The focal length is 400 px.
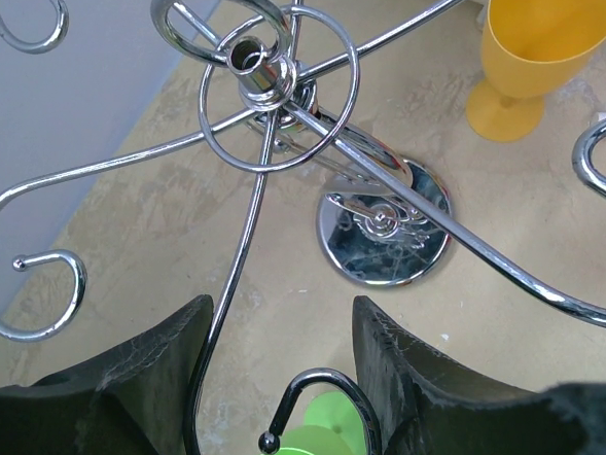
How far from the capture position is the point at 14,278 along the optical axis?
21.68 inches

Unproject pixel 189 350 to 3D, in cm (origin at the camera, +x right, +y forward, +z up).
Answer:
(-3.2, 11.1, -3.4)

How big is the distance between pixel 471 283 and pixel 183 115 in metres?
0.405

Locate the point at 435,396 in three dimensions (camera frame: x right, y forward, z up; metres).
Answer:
(0.020, 0.060, -0.026)

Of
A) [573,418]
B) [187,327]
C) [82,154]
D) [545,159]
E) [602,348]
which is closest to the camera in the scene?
[573,418]

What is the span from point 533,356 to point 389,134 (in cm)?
27.1

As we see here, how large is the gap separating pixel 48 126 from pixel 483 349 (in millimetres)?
541

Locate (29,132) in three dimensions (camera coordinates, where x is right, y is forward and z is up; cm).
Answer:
(-31.2, 45.7, 10.9)

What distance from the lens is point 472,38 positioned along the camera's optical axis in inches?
17.19

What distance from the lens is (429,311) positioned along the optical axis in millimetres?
411

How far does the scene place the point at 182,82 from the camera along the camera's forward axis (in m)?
0.535

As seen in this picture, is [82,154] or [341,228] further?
[82,154]

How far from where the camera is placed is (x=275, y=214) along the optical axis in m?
0.473

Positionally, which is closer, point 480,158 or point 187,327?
point 187,327

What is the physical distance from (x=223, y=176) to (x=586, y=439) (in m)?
0.488

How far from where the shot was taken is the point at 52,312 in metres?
0.543

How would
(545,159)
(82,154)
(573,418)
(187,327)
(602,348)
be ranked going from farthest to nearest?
(82,154) > (545,159) > (602,348) > (187,327) > (573,418)

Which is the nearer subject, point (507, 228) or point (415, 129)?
point (507, 228)

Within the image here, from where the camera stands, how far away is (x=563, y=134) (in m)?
0.399

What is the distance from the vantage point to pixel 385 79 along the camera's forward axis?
0.458m

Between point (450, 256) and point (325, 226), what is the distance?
13.4cm

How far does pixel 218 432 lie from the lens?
455 millimetres

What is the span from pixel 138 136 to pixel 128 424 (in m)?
0.533
